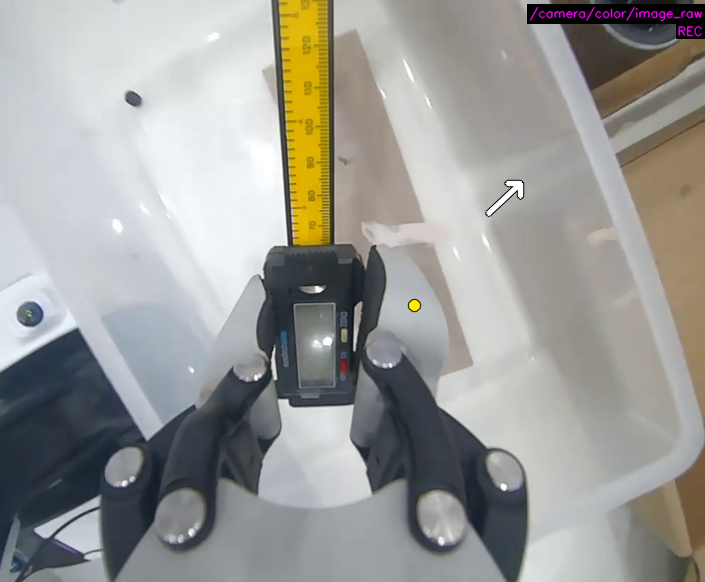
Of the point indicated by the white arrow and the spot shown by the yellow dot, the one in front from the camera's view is the spot shown by the yellow dot.
